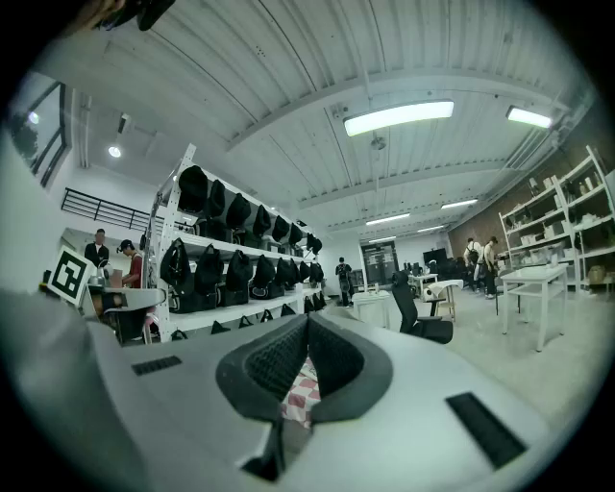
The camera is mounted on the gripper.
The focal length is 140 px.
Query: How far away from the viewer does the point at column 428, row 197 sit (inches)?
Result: It's 120.7 inches away.
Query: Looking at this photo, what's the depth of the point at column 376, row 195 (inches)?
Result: The point at column 376, row 195 sits about 117.8 inches away.
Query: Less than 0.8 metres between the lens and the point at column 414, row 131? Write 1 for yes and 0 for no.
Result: 0
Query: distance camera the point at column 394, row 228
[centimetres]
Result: Roughly 444.6 centimetres from the viewpoint.
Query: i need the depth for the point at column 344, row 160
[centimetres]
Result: 204.0 centimetres from the camera.
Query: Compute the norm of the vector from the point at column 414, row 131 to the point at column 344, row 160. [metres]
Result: I'd say 1.112 metres.
